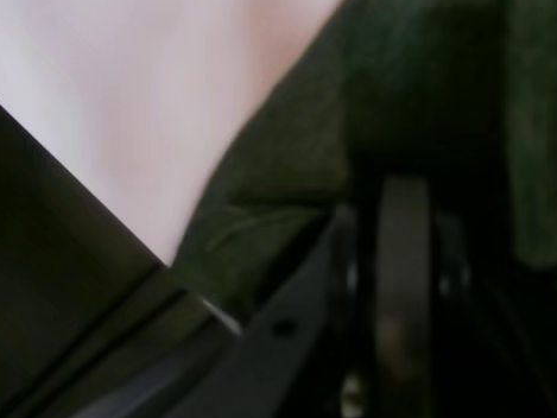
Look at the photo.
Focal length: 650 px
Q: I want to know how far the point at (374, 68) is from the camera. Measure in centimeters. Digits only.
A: 12.1
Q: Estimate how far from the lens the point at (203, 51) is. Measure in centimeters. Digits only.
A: 16.2
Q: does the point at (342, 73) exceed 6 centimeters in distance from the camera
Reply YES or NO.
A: YES.
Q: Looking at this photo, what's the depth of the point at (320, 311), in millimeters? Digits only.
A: 85
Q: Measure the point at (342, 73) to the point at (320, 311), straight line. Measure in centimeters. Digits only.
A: 5.6
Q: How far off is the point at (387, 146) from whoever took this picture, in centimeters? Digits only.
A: 12.4
